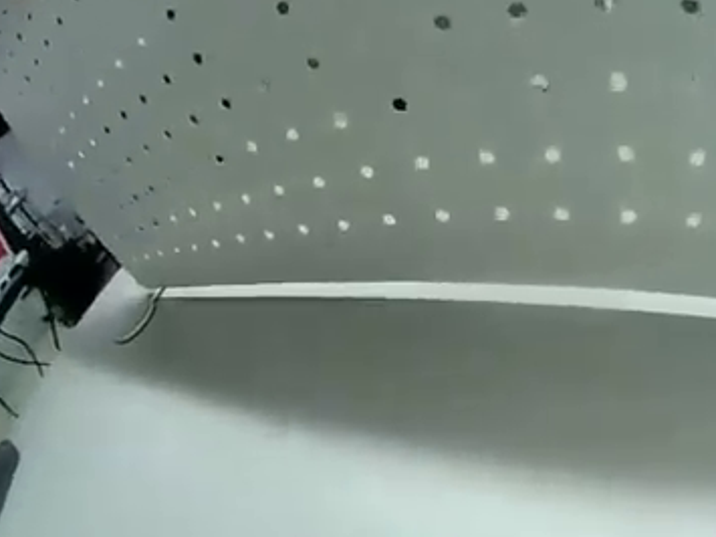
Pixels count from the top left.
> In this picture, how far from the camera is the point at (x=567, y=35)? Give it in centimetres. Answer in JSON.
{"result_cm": 10}
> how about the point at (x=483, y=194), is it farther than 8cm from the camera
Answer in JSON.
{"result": true}
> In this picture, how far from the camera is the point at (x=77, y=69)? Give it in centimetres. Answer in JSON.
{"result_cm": 19}
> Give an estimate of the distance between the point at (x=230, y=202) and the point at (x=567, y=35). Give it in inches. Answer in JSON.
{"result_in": 7}
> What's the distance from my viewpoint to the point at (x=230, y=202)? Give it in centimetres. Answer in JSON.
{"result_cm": 23}
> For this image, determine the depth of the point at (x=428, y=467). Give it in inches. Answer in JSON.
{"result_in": 6}
